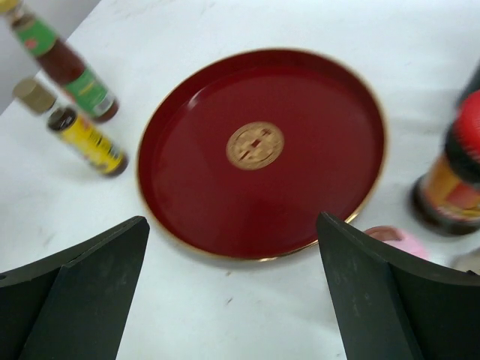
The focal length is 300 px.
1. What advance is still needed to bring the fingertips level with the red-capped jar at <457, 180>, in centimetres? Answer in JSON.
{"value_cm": 5.1}
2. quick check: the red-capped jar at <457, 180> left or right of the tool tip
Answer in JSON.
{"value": "right"}
